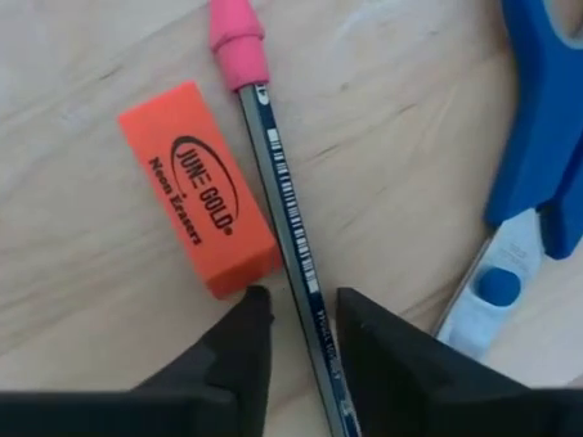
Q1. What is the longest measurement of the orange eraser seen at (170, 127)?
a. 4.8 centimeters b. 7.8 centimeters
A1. a

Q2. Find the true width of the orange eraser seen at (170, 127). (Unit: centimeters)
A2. 1.9 centimeters

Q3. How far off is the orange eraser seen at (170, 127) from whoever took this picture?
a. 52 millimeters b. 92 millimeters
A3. b

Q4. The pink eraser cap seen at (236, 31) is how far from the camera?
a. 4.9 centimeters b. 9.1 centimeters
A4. b

